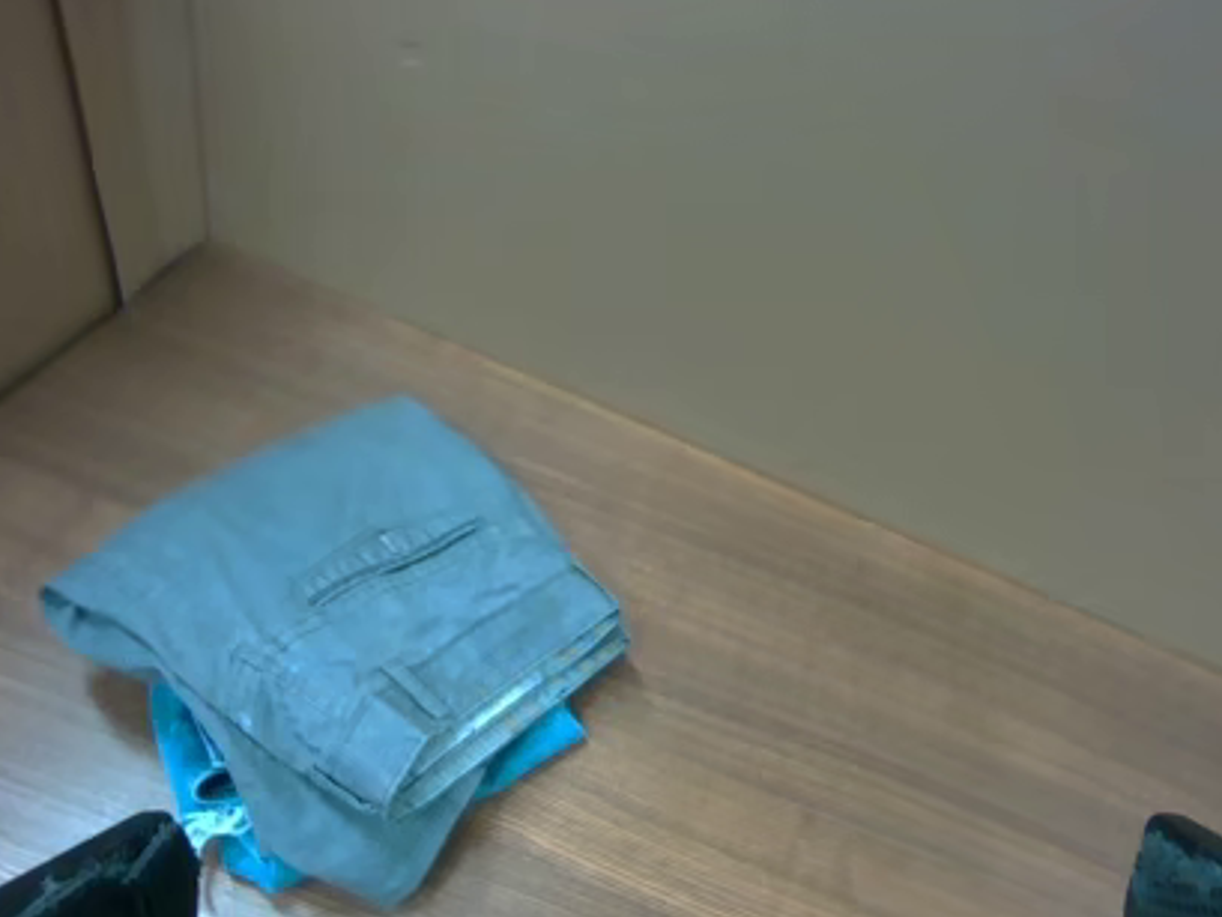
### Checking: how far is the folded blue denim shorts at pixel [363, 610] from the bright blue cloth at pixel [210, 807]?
My estimate is 12.6 cm.

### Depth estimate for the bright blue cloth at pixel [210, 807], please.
The camera is 50.1 cm from the bright blue cloth at pixel [210, 807].

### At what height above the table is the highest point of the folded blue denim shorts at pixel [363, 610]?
Its top is 10.2 cm up.

